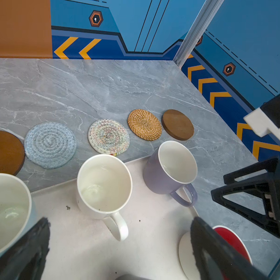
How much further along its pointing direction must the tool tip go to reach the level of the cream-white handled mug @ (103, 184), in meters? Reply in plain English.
The cream-white handled mug @ (103, 184) lies ahead of the gripper tips, along the gripper axis, by 0.174 m.
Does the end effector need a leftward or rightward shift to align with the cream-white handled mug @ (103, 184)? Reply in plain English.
Relative to the end effector, the cream-white handled mug @ (103, 184) falls on the left.
